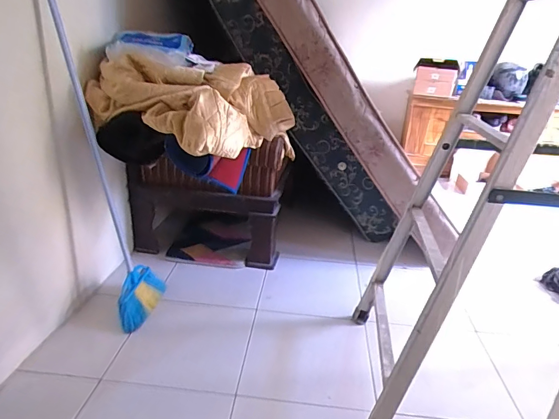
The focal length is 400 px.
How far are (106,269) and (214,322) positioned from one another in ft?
1.666

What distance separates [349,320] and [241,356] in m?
0.417

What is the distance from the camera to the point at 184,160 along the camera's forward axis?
134.2 cm

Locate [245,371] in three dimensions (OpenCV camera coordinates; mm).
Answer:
(-104, 491, 1216)

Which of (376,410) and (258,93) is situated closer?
(376,410)

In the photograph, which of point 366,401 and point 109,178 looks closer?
point 366,401

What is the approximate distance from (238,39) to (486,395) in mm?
1542

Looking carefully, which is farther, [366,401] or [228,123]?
[228,123]

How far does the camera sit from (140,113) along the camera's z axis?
1.274 meters

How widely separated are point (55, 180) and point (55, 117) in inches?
7.23

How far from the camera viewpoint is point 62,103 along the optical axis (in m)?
1.195

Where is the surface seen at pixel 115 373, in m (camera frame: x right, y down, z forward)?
(-0.471, 0.471, 1.157)

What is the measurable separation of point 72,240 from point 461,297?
1.475 metres

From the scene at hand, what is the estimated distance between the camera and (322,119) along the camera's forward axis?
68.30 inches

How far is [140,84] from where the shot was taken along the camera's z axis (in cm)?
128.8

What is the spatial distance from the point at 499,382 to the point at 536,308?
1.755 ft

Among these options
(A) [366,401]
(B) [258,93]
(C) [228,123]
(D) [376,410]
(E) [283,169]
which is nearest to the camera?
(D) [376,410]

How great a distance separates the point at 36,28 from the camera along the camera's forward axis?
3.507ft

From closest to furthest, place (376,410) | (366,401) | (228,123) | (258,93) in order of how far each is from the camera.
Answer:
1. (376,410)
2. (366,401)
3. (228,123)
4. (258,93)

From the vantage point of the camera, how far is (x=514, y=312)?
154.5cm

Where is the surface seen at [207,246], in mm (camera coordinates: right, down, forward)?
(-315, 161, 1750)

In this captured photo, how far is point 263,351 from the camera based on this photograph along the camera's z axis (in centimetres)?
129.9

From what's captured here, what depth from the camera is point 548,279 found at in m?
1.718
